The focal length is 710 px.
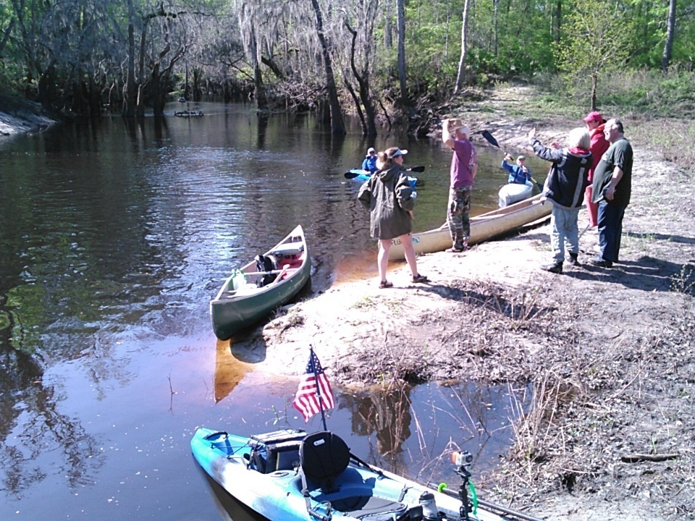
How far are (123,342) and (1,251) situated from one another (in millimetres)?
5239

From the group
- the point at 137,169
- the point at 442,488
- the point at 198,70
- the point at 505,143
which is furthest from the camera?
the point at 198,70

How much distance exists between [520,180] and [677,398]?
8953 millimetres

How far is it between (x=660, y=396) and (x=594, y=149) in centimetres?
482

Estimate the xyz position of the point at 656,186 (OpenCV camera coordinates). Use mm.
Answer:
(6237, -1495, 14373)

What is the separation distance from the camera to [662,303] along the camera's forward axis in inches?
302

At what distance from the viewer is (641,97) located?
98.1 feet

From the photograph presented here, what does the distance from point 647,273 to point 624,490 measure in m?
4.63

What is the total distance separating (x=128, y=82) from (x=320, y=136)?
14.6 m

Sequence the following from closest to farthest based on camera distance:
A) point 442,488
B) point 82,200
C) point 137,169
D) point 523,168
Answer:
point 442,488
point 523,168
point 82,200
point 137,169

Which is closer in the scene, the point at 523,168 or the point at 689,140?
the point at 523,168

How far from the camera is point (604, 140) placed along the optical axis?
9.68 meters

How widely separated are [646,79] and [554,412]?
2992cm

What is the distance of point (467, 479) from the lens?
413 centimetres

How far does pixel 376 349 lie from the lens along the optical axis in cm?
722

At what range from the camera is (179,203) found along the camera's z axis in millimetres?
16907

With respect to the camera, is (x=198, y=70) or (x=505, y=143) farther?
(x=198, y=70)

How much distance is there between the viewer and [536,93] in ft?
114

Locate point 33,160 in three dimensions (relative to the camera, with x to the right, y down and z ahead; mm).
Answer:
(-10500, -3355, 23949)

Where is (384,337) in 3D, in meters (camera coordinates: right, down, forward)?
(0.38, 0.80, 7.41)

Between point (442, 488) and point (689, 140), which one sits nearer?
point (442, 488)

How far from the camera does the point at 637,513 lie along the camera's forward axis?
14.2 ft

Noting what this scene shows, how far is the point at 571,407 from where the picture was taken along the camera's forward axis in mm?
5813
